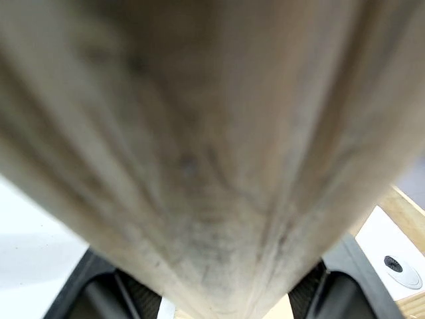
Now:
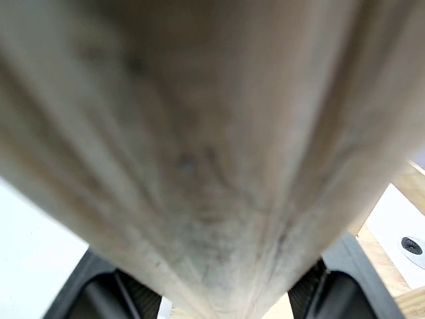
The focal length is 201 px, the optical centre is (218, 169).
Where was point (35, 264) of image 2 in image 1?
[47, 256]
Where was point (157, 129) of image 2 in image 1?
moved
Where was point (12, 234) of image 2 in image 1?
[24, 225]
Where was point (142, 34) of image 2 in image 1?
on the gripper
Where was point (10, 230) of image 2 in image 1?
[23, 222]
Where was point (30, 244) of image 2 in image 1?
[43, 236]
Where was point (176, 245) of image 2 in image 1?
moved
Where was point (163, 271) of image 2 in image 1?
moved
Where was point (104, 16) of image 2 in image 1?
on the gripper
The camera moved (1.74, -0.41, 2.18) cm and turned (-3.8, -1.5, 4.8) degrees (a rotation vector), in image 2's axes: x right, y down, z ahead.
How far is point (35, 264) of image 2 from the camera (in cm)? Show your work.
Match in image 1: (47, 256)
Lens distortion: small
With the camera's turn undone = (47, 256) rotated by (3.8, 1.5, -4.8) degrees = (67, 252)
Shift in x = 67 − 35 = 32 px
Pixels from centre = 67 − 218 = -151 px
Depth = (focal length × move right − pixels from centre × move ahead) / shift = (201 × 1.74 − (-151) × 2.18) / 32 = (349.74 − (-329.18)) / 32 = 678.92 / 32 = 21.2 cm
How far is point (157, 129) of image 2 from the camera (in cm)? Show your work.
Match in image 1: it moved, so can't triangulate
Depth by eye ≈ 4.8 cm
